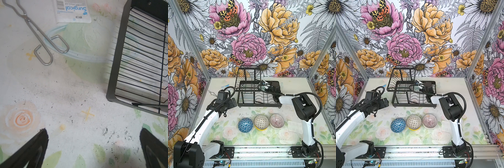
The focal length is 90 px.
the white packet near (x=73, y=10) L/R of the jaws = left
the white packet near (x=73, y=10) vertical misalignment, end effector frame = up: 13.2 cm
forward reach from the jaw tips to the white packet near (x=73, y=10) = 25.0 cm
